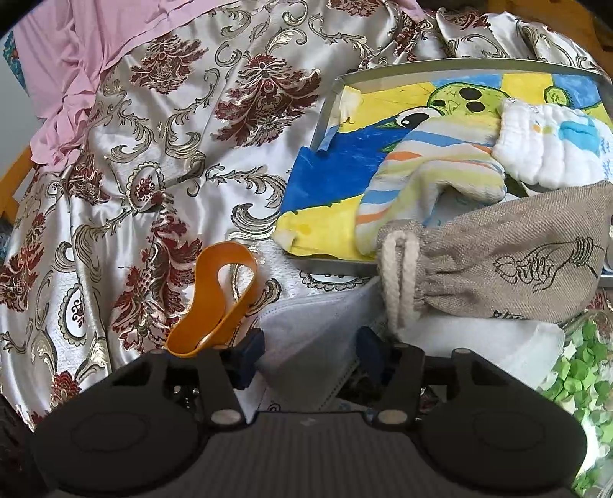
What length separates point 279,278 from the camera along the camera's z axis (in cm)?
23.3

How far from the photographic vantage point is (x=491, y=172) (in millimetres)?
125

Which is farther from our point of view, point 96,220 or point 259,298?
point 96,220

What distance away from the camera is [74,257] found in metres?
0.23

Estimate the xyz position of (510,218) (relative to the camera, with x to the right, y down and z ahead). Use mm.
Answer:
(85, -20, 98)

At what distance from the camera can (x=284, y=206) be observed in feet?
0.74

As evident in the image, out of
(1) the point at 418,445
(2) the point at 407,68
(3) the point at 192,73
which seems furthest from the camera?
(3) the point at 192,73

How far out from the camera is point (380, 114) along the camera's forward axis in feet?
0.91

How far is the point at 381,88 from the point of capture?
0.29 m

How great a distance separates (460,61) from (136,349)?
1.425ft

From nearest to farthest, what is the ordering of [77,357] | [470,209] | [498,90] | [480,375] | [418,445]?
[418,445]
[480,375]
[470,209]
[77,357]
[498,90]

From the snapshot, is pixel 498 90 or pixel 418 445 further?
pixel 498 90

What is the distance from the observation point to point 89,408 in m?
0.05

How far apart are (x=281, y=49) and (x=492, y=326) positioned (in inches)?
16.97

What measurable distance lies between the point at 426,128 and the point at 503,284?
0.16m

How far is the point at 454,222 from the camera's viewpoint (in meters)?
0.11

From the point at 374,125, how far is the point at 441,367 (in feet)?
0.88

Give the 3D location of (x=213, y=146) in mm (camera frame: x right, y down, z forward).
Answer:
(-124, -154, 329)

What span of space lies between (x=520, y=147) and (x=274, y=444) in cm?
22.3

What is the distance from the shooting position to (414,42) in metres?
0.35

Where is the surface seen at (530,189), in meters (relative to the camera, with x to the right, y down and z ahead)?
(0.153, -0.054, 0.148)

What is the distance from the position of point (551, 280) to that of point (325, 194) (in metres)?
0.19

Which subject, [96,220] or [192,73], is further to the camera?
[192,73]
